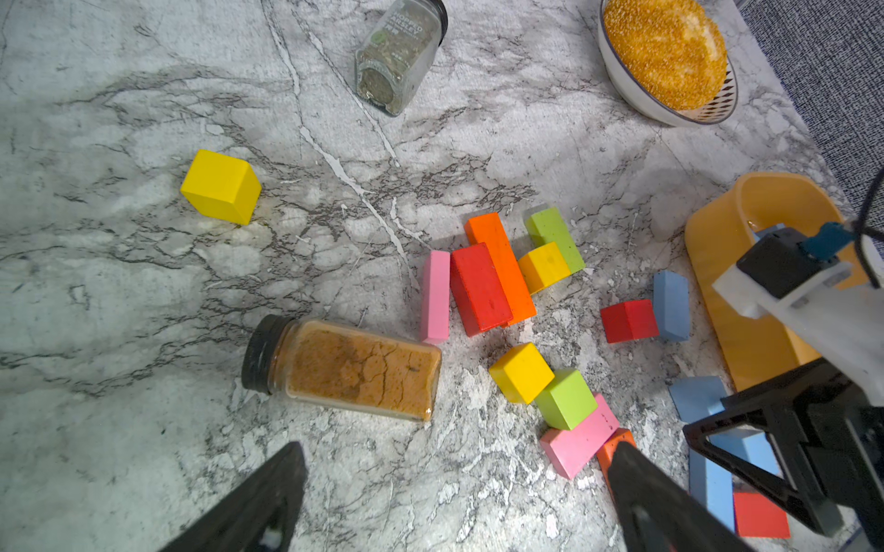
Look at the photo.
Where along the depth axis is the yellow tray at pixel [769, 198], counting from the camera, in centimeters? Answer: About 34.2 centimeters
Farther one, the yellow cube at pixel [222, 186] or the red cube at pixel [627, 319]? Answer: The red cube
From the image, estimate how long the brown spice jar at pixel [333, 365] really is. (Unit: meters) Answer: About 0.103 meters
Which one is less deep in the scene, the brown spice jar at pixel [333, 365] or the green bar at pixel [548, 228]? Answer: The brown spice jar
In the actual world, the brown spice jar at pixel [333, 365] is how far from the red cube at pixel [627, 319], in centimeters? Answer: About 22.5 centimeters
